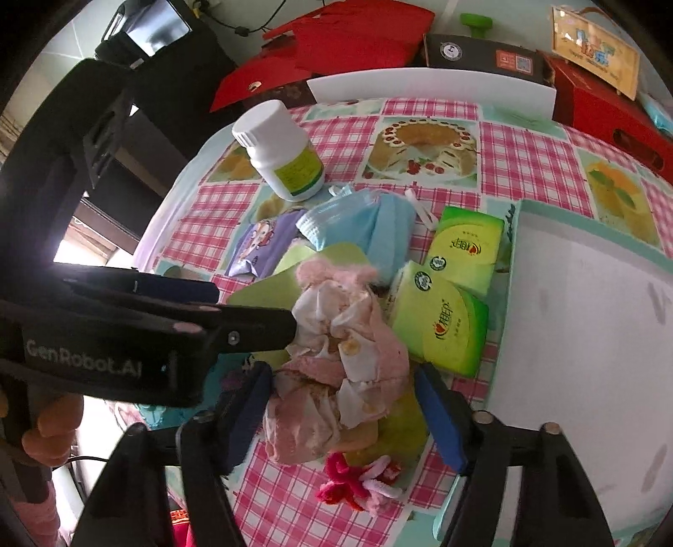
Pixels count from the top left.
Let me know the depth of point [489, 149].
8.0 inches
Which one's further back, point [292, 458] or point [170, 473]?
point [170, 473]
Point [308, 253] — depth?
6.2 inches
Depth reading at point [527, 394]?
4.9 inches
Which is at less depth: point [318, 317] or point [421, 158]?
point [318, 317]
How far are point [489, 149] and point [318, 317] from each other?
9.7 inches
